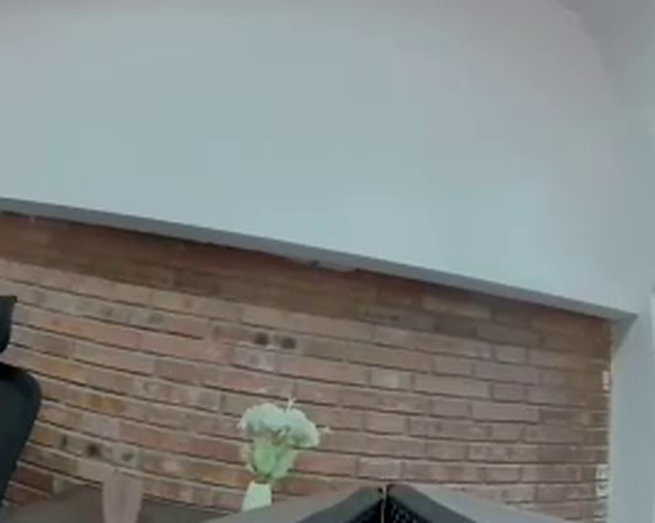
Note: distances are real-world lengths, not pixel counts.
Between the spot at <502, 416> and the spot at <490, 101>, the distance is 108 cm.
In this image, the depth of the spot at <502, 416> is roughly 95 cm.
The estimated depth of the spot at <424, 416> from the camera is 93 cm.
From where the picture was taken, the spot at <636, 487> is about 76 cm away.
